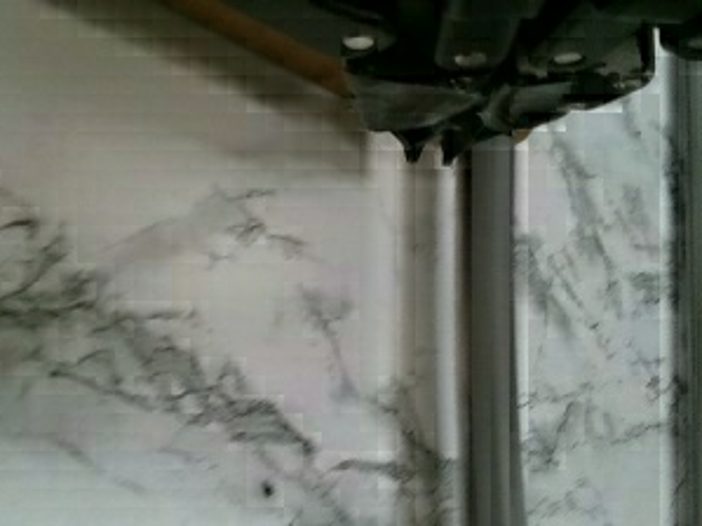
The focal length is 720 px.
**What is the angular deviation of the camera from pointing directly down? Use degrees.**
42

